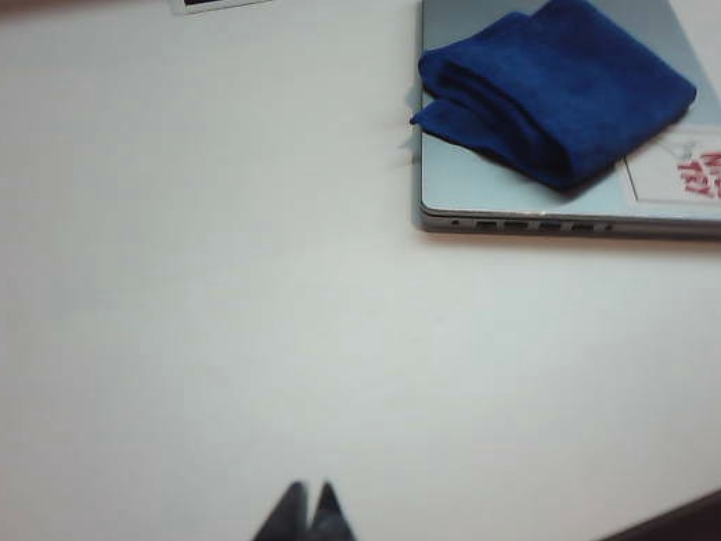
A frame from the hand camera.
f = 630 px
I want to know how far the point at x=60, y=393 is from the camera. (Unit: cm) -> 34.5
delta depth the point at x=653, y=166 vs the point at x=702, y=343 (cm)? -> 6.8
What distance separates the point at x=602, y=209 from the camera (cm)? -> 39.7
Please determine whether the point at x=190, y=28 is closer to the camera than the point at x=140, y=294. True or false? -> False.
